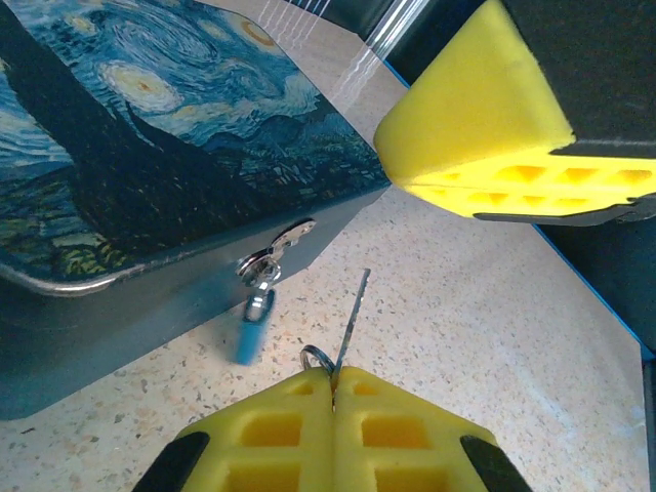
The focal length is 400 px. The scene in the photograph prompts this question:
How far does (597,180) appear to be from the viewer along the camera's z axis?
0.282 ft

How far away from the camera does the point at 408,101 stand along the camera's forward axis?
3.55 inches

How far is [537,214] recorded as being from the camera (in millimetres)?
112

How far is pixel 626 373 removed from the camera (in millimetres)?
459

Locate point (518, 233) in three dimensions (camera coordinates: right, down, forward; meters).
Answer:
(0.267, -0.017, 0.557)

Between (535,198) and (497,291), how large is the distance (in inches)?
12.16

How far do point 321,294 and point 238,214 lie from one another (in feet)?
0.408

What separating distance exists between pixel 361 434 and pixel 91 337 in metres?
0.073

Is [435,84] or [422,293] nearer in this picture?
[435,84]

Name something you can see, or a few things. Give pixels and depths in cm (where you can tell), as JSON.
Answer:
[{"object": "tin", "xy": [155, 154], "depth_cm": 11.0}, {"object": "padlock", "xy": [253, 326], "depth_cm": 16.8}, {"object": "key", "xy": [356, 309]}]

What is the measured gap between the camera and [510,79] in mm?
76

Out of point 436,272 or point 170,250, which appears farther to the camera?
point 436,272

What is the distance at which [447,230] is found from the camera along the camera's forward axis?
406 millimetres

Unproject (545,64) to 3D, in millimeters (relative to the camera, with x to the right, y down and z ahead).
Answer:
(42, -35, 76)

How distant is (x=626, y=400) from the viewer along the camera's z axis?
406 millimetres

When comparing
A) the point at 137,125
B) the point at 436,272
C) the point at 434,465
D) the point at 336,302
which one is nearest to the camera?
the point at 434,465

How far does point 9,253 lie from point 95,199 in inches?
0.88

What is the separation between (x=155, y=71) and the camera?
13.6 cm
